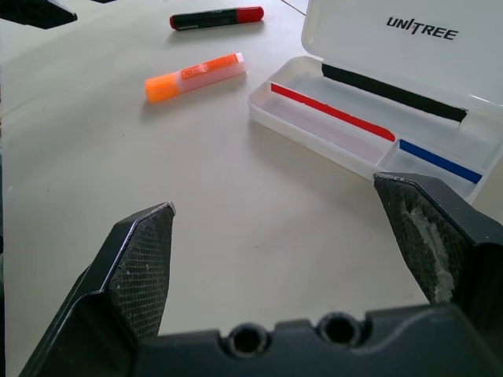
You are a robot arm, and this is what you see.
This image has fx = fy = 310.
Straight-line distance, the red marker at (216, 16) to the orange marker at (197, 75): 4.7 inches.
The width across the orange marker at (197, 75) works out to 0.8 inches.
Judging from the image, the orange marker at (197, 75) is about 4.3 inches long.
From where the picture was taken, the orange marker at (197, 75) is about 12.8 inches away.
